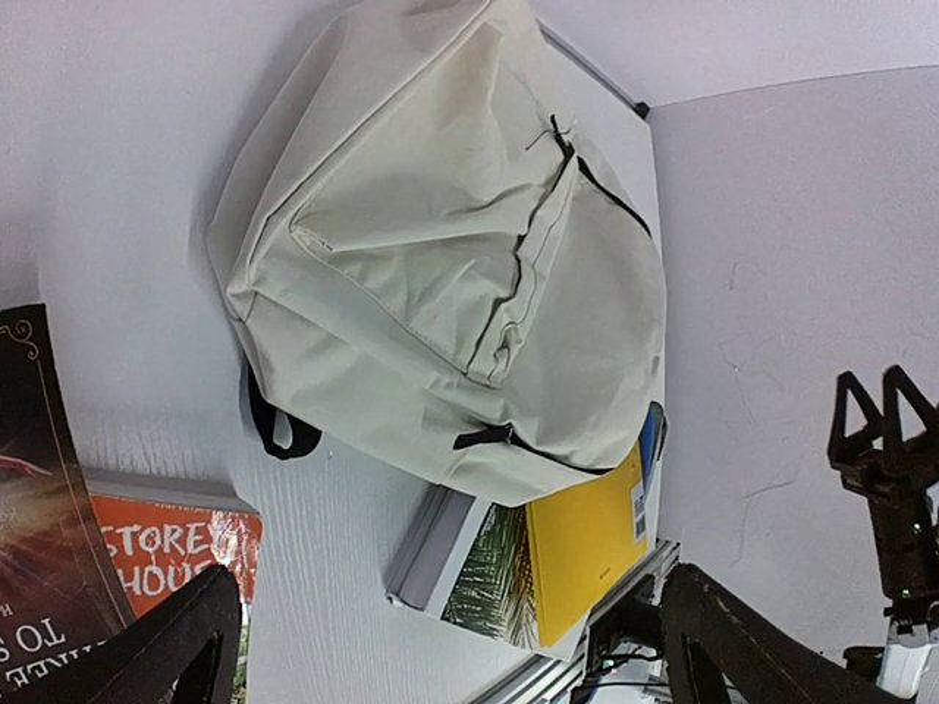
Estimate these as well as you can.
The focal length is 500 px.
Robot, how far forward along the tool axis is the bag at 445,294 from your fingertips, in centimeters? 23.0cm
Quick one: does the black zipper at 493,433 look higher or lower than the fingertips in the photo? higher
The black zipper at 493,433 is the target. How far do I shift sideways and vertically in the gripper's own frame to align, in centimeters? 2.2cm right / 10.1cm down
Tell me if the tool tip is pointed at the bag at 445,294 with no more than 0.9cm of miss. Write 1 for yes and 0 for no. 0
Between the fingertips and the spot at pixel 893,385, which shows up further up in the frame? the spot at pixel 893,385
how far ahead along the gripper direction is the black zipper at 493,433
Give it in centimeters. 19.9cm
